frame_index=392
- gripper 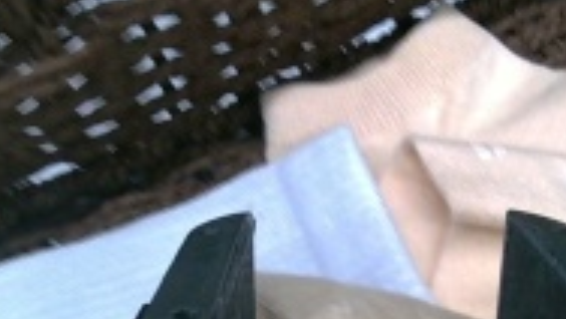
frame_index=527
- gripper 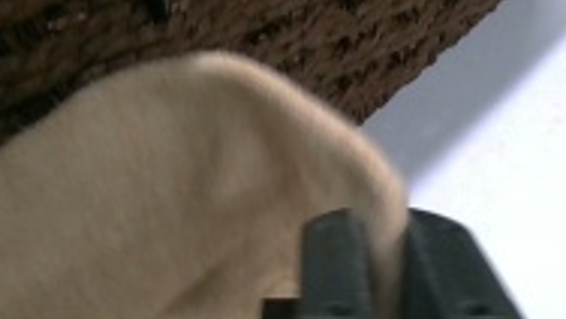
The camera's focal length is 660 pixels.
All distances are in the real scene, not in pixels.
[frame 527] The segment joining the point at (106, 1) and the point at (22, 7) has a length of 1.4 centimeters.
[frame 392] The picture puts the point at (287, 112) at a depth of 17.1 centimeters.
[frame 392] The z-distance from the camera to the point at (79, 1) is 13.5 centimeters.
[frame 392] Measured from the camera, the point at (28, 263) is 15.2 centimeters away.
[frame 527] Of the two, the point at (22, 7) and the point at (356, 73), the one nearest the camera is the point at (22, 7).
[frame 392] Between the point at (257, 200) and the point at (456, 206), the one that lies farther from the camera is the point at (257, 200).
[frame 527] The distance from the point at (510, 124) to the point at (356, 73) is 5.4 centimeters.
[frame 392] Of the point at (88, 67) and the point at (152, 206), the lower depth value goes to the point at (88, 67).
